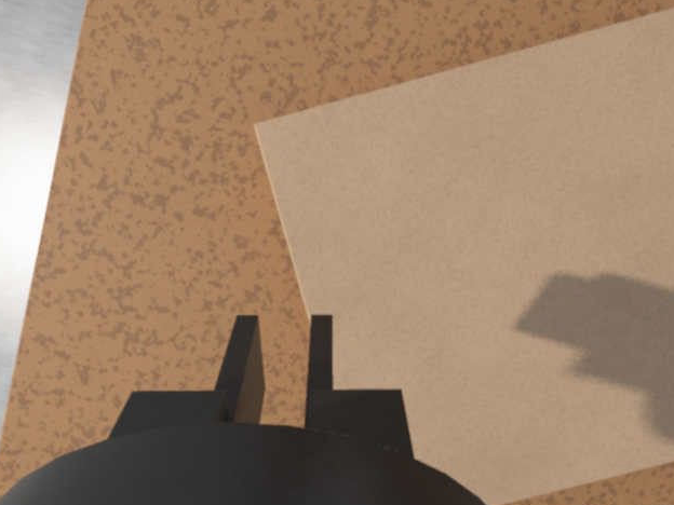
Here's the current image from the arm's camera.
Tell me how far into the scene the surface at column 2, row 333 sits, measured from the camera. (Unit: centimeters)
It's 86.1 cm away.
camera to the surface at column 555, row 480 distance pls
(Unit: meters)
0.171 m, roughly.
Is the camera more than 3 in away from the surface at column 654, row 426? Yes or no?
yes
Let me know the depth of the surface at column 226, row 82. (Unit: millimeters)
Looks like 180 mm.
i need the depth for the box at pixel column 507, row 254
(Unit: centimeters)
It's 16.3 cm away.
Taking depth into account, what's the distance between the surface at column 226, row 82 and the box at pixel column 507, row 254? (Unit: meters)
I get 0.130 m.
